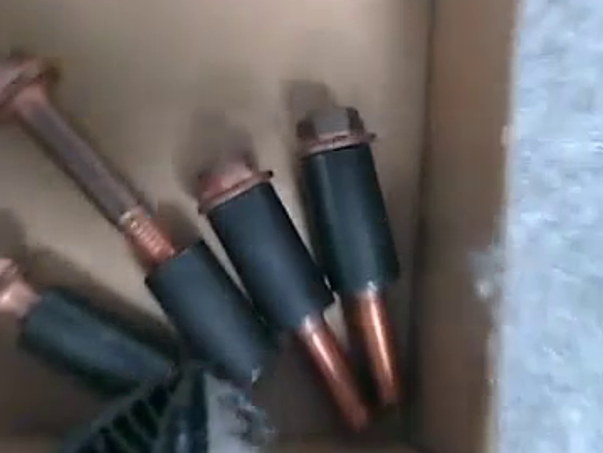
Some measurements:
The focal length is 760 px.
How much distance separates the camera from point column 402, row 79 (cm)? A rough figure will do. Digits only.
20
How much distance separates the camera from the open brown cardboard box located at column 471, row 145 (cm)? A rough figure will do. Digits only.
17
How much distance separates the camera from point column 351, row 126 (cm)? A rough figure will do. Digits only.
19
